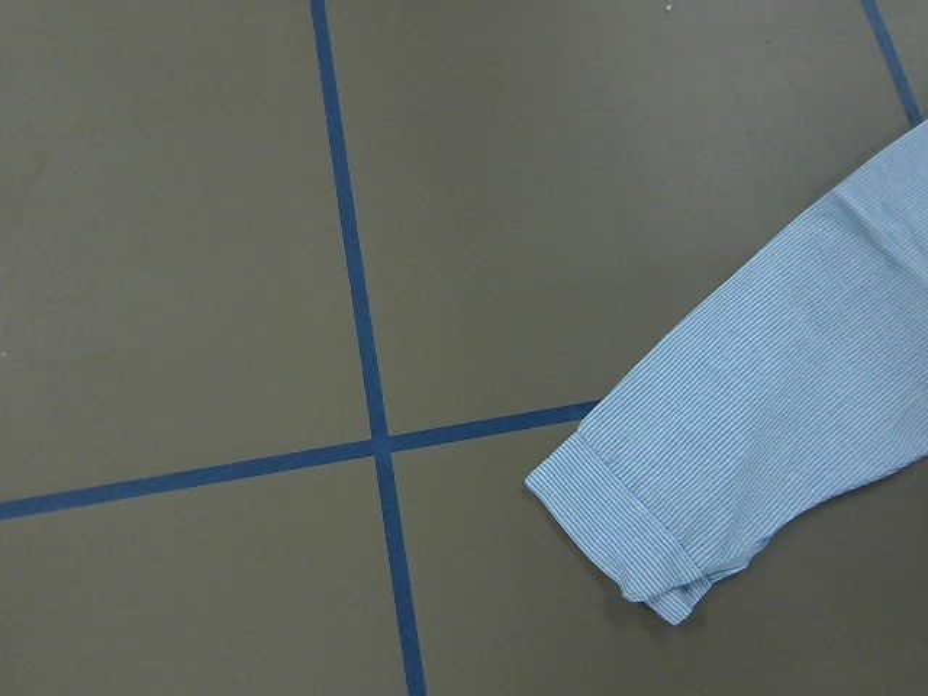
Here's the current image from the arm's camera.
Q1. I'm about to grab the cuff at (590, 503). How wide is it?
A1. 0.044 m

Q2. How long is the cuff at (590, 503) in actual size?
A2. 0.116 m

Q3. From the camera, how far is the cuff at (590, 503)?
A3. 0.396 m

